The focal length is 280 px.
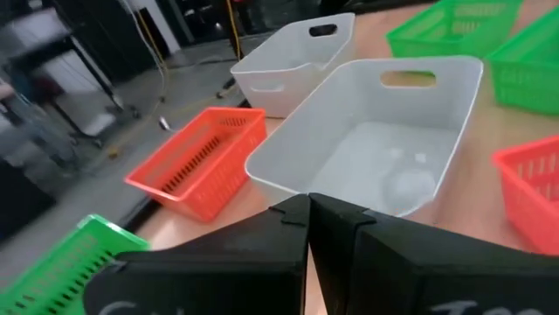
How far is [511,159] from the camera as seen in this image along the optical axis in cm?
20.6

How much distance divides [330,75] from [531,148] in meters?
0.20

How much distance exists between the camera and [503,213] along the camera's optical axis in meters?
0.23

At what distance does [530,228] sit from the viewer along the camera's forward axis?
0.20 m

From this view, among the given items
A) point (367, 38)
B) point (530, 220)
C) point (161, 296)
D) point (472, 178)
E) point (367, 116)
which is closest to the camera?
point (161, 296)

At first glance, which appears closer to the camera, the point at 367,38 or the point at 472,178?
the point at 472,178

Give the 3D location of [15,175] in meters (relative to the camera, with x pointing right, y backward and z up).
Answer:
(-1.502, -1.577, -0.088)

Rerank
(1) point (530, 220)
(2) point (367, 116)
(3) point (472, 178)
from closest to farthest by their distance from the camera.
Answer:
(1) point (530, 220) < (3) point (472, 178) < (2) point (367, 116)

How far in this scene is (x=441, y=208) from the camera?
255 mm

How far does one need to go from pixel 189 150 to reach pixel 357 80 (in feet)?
0.82

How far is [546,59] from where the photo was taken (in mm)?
352

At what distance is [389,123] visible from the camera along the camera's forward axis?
363mm

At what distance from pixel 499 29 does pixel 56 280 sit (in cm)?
61.4

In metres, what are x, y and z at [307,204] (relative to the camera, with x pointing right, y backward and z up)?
(0.007, -0.080, -0.012)

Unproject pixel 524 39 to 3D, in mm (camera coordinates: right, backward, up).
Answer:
(285, -329, 141)

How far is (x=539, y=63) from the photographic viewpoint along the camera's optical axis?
27.1 centimetres

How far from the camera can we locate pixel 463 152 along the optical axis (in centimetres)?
29.7

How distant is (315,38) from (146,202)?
400mm

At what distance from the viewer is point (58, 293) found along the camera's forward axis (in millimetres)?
282

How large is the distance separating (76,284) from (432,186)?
0.38 meters

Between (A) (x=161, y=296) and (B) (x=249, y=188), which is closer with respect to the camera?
(A) (x=161, y=296)

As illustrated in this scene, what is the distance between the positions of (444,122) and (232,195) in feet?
0.85

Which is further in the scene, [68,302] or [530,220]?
[68,302]
